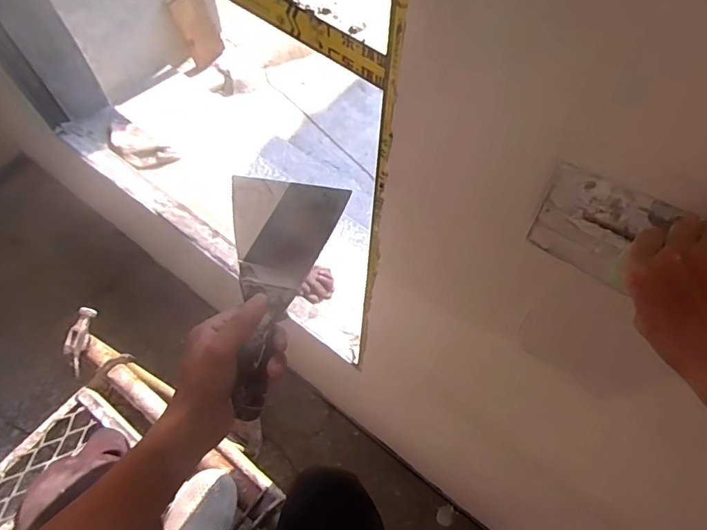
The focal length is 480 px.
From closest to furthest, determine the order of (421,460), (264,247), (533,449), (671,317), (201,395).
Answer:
(671,317), (201,395), (264,247), (533,449), (421,460)

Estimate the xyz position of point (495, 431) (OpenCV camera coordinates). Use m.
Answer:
(0.557, 0.656, 1.867)

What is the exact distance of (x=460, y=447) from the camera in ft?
6.495

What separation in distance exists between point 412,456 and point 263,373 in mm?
1900

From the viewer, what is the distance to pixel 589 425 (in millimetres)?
1520

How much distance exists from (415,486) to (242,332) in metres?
2.414

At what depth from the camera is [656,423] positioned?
4.371 feet

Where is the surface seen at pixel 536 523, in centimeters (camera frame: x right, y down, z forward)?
(65.6, 93.1, 169.0)

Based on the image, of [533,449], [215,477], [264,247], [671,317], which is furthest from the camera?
[533,449]

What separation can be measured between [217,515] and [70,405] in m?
0.359

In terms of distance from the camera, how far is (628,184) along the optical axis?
43.2cm

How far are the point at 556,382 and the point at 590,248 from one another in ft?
4.324

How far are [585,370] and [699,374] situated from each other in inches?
52.34

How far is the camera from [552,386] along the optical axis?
164.2cm

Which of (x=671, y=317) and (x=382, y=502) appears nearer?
(x=671, y=317)

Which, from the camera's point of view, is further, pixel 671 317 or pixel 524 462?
pixel 524 462

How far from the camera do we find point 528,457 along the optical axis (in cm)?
174.0

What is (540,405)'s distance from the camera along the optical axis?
1.680 metres

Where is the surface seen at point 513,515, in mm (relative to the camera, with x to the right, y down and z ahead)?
(612, 958, 1798)

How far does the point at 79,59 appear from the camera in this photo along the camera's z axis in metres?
2.238

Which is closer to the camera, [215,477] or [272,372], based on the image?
[272,372]

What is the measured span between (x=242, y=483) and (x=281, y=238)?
593 mm

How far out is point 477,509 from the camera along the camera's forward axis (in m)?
1.956
